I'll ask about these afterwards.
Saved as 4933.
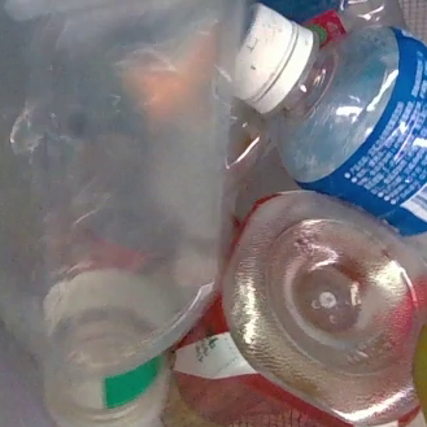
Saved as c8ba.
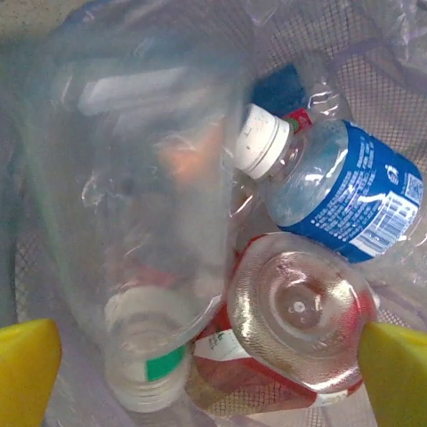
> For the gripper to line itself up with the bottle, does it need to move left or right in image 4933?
right
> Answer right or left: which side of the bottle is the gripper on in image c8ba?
left
